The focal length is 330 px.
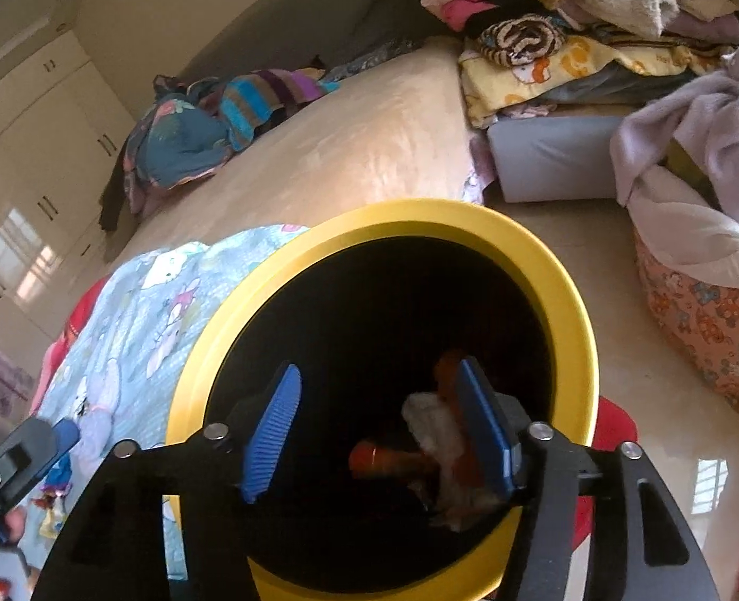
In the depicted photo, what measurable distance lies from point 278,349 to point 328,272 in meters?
0.074

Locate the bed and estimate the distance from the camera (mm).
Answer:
[363,153], 452 mm

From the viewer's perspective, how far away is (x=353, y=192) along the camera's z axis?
413 mm

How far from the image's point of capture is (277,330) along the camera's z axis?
258mm

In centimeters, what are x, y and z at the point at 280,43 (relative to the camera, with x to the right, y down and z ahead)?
(-43.3, -122.4, 116.6)

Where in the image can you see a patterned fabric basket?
[719,323]

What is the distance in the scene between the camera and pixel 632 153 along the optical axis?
0.355m

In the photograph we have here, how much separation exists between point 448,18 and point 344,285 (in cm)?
81.5

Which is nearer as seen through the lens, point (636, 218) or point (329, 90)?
point (636, 218)

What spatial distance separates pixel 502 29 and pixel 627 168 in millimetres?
410

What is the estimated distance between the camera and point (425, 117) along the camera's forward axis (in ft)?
1.810

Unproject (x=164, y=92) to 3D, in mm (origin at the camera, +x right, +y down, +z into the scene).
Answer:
(-1232, -1222, 1364)

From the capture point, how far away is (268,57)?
1.241 m

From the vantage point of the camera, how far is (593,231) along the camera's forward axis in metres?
0.646

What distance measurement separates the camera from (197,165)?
2.968 ft

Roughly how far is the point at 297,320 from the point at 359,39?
1360 mm

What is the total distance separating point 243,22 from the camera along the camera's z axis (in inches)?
44.87

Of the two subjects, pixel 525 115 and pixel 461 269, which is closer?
pixel 461 269

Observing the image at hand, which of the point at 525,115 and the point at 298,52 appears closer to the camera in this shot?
the point at 525,115
